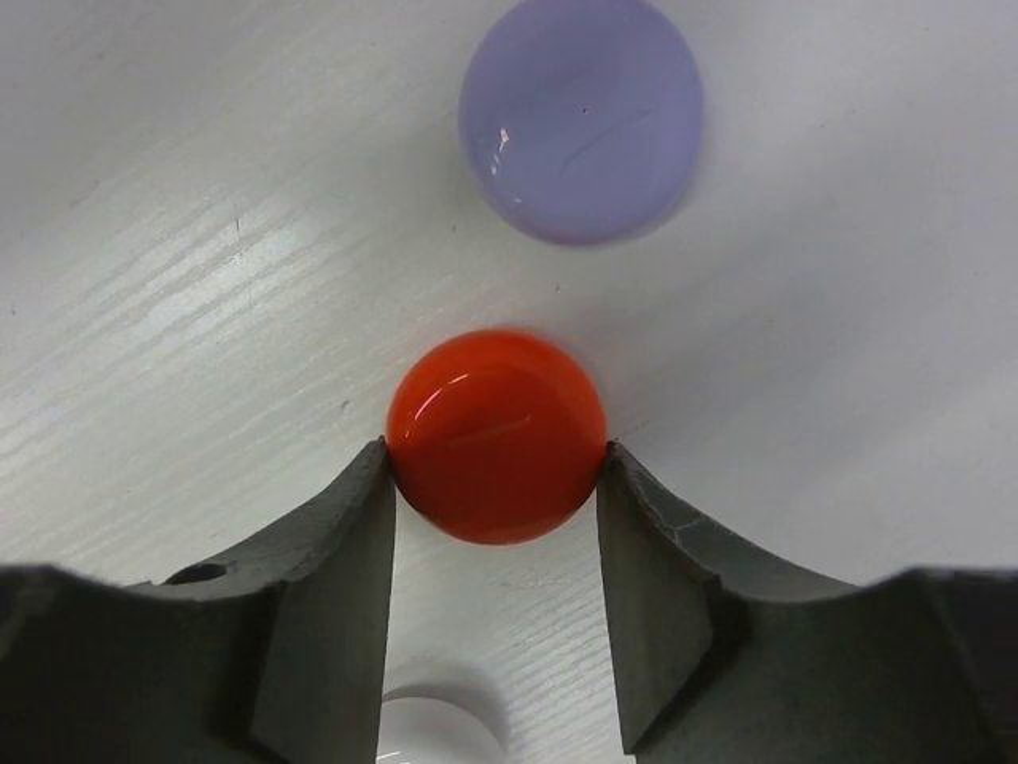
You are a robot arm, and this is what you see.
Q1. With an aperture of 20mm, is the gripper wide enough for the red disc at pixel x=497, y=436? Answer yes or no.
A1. No

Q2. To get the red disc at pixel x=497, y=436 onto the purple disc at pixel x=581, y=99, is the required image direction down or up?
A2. up

